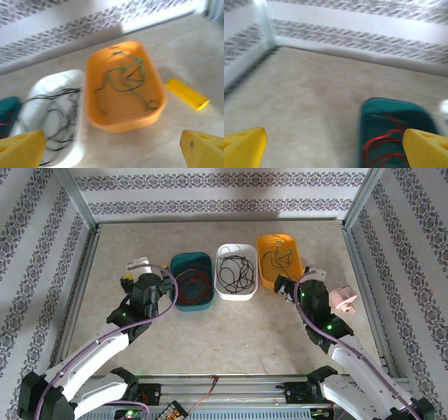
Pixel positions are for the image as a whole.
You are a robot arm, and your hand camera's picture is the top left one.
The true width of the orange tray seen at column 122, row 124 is 16.5 cm.
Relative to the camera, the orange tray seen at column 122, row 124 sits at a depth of 24.5 cm.
